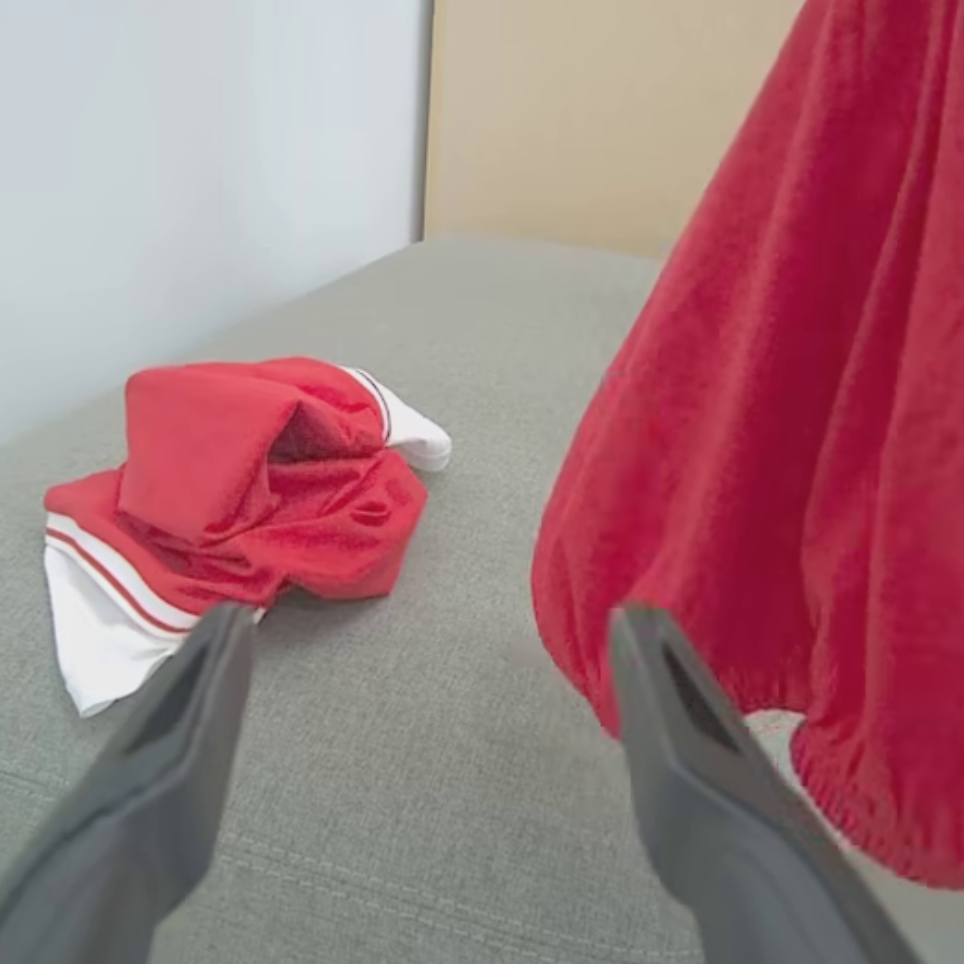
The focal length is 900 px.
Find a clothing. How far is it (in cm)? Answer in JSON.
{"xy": [262, 495], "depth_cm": 38.2}
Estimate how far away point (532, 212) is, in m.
1.339
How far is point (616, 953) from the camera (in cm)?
32.2
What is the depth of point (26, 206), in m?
0.705
